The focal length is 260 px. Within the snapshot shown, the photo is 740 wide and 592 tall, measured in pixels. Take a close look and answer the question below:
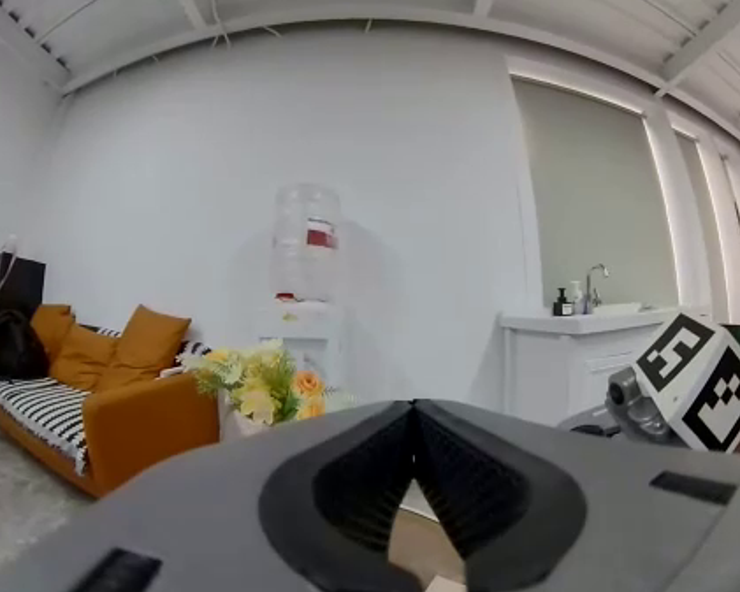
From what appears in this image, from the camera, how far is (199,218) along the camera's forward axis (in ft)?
4.346

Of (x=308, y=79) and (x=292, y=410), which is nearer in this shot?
(x=292, y=410)

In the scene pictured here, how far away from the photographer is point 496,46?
1.273 meters

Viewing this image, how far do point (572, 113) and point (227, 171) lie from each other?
2385 millimetres

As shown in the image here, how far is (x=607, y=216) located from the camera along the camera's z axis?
4.215 feet

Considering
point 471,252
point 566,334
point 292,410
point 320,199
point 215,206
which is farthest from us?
point 215,206

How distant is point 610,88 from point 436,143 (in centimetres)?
180.5

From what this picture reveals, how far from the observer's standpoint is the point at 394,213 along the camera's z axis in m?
1.256

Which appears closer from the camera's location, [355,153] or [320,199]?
[320,199]

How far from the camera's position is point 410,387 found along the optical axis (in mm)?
1212

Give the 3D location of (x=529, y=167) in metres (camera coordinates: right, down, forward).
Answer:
(0.964, -0.778, 1.315)

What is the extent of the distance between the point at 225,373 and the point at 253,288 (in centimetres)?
101.2

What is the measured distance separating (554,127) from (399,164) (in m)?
1.206

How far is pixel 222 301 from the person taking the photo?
4.237ft

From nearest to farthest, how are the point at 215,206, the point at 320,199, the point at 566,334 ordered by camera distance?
1. the point at 566,334
2. the point at 320,199
3. the point at 215,206

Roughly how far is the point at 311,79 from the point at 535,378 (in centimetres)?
200.8

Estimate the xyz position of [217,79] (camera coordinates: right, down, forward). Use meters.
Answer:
(-1.120, -1.436, 1.388)

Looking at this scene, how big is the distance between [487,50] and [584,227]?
4.695 ft

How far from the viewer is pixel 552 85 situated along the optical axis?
53.39 inches

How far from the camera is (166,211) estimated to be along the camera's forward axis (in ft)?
4.415

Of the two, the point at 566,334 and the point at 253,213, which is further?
the point at 253,213

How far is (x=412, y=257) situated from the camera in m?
1.240

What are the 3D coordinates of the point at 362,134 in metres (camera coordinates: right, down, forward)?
(-0.059, -0.873, 1.287)
